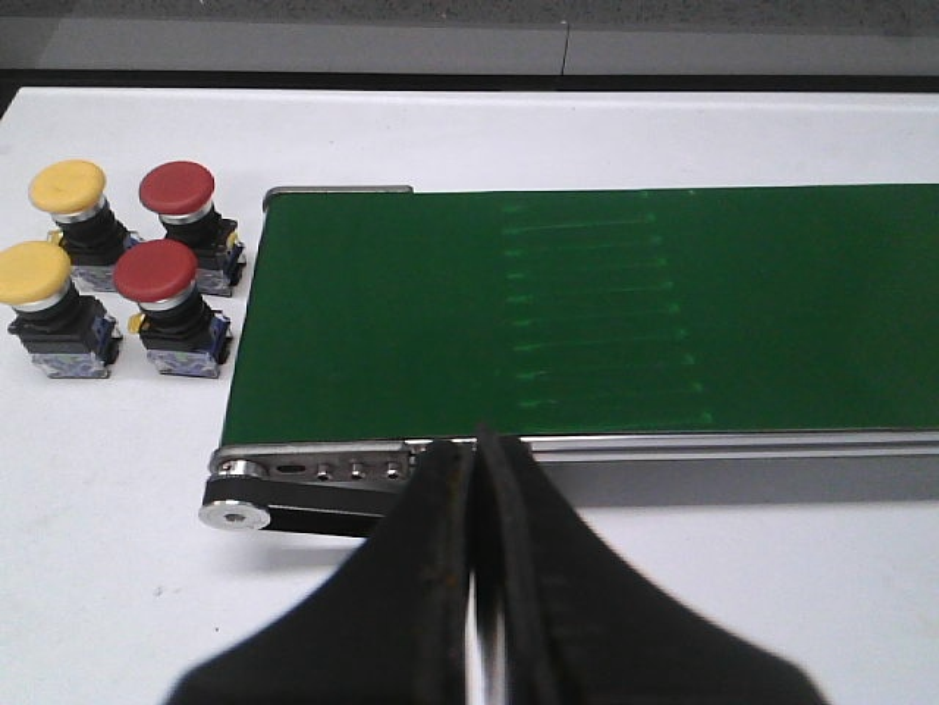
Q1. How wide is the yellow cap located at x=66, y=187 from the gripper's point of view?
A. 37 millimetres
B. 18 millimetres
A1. A.

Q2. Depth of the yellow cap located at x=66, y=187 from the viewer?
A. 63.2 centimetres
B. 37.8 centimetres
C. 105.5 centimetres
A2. B.

